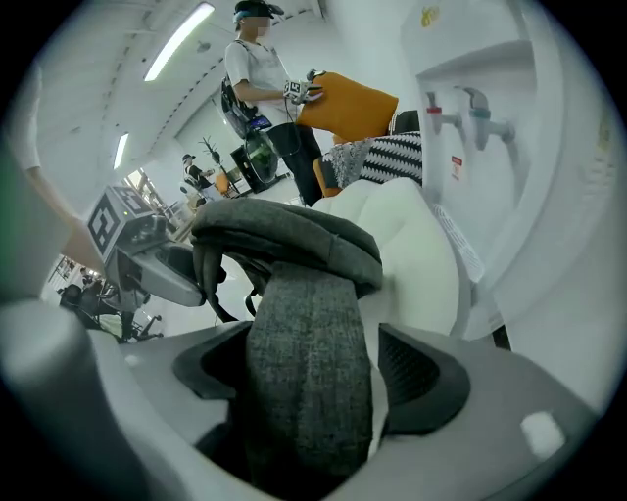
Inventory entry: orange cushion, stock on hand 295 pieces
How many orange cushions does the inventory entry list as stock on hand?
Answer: 295 pieces
Please tell me the depth of the surface at (359, 168) as seen from the camera. Measure in centimetres. Round it.
Answer: Approx. 58 centimeters
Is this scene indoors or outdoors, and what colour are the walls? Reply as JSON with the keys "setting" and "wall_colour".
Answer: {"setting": "indoors", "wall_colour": "white"}
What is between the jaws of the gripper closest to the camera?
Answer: A dark grey fabric strap
Which is more close to camera, the surface at (188, 207) or the surface at (225, 333)?
Answer: The surface at (225, 333)
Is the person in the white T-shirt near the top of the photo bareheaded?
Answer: No, they have headgear on.
Would the striped seat near (376, 158) be more than 40 centimeters from the camera in this shot?
Answer: Yes
